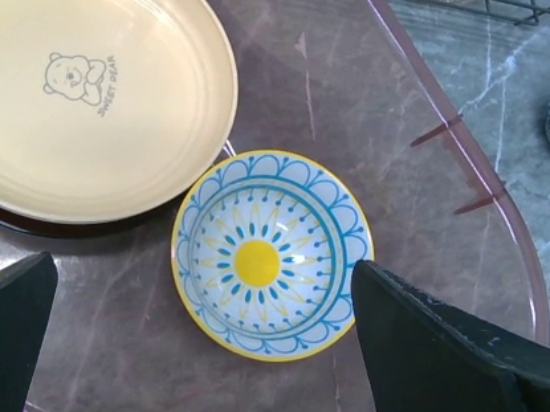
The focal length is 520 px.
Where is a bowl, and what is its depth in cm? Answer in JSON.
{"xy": [272, 236], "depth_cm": 34.7}
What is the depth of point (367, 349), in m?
0.133
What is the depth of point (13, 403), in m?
0.122
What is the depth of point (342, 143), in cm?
42.8
